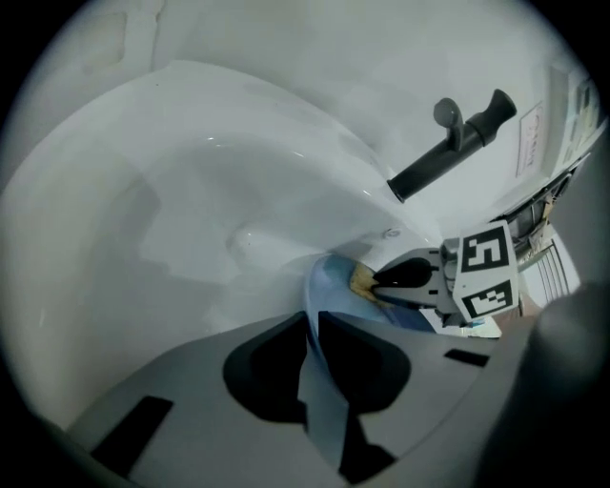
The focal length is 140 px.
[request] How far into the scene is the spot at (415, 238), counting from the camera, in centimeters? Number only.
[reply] 23.3
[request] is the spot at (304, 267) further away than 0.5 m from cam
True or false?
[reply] False
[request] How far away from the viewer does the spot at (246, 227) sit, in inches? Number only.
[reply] 5.8
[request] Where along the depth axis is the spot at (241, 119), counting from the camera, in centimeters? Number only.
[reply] 8.8
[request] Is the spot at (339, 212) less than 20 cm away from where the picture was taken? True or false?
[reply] True
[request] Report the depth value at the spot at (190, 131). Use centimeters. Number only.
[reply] 6.4
